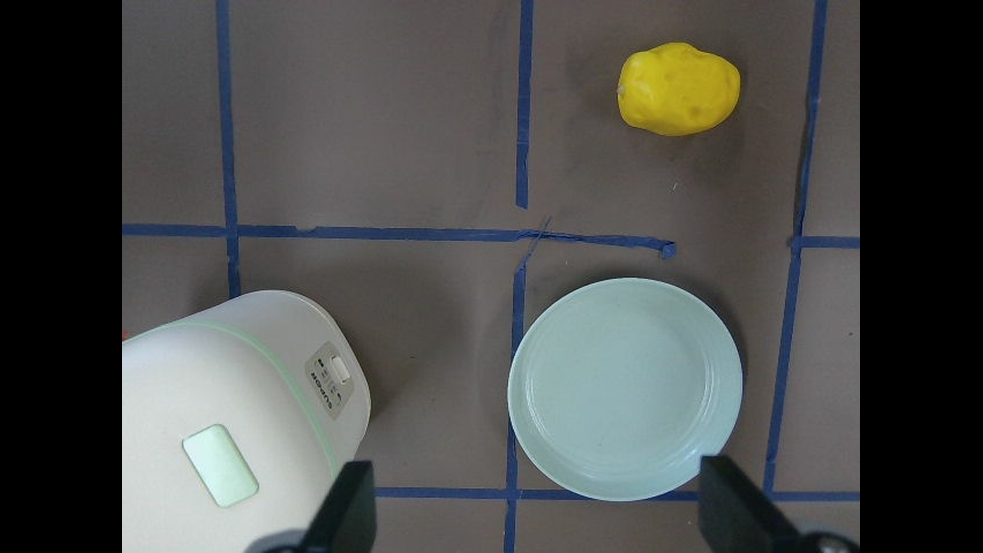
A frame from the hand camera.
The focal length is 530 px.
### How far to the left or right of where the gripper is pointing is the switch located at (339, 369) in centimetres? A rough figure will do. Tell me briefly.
My estimate is 13 cm left.

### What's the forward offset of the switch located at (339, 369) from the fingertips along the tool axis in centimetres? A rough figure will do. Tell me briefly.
Something like 23 cm.

